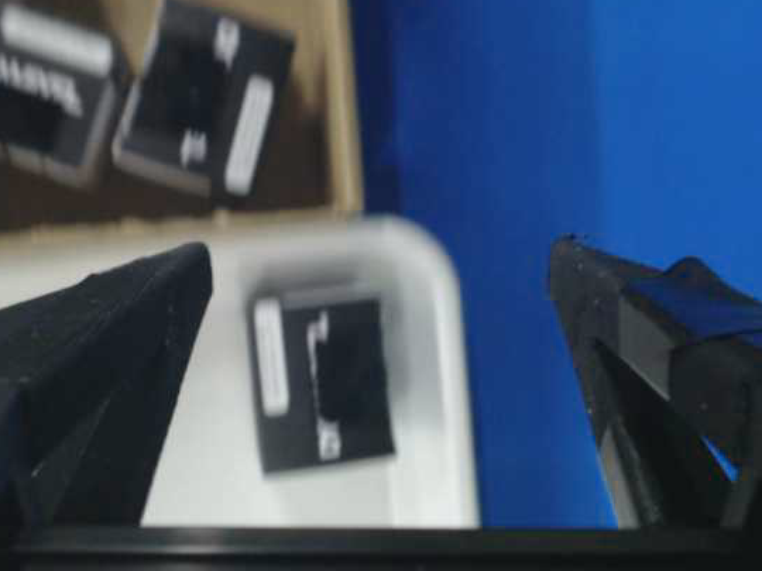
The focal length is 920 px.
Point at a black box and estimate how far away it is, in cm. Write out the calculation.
Location: (205, 97)
Edge pixels: (141, 79), (268, 121)
Size in pixels = √((268 − 141)² + (121 − 79)²) = 134 px
Real size ≈ 4.5 cm
Depth = focal length × real size ÷ size in pixels = 920 × 4.5 ÷ 134 = 30.9 cm
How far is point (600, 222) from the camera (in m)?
0.40
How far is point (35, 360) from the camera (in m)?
0.10
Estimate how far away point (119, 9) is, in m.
0.36
